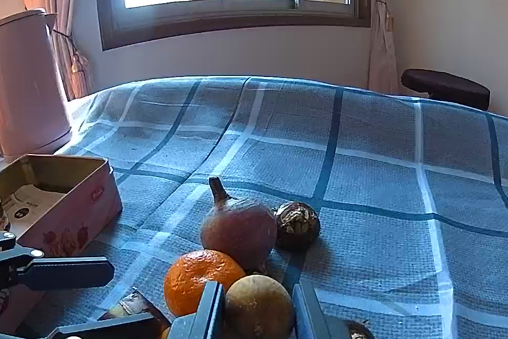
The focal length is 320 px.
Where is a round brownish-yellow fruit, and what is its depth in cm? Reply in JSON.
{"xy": [260, 310], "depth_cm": 10.7}
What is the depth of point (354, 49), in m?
1.986
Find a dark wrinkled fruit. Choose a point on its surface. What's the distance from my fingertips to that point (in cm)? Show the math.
Where the fingertips would meet: at (258, 296), depth ≈ 12.9 cm
Dark wrinkled fruit: at (296, 218), depth ≈ 22.4 cm
Forward = object depth - fingertip depth = 22.4 - 12.9 = 9.5 cm
Right of the fingertips ≈ 2.8 cm
Down from the fingertips ≈ -2.9 cm
Total distance = √(forward² + right² + down²) = √(9.5² + 2.8² + (-2.9)²) = 10.3 cm
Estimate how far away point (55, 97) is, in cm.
41.0
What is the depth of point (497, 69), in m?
1.613
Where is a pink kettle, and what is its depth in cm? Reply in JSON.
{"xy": [16, 82], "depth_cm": 35.3}
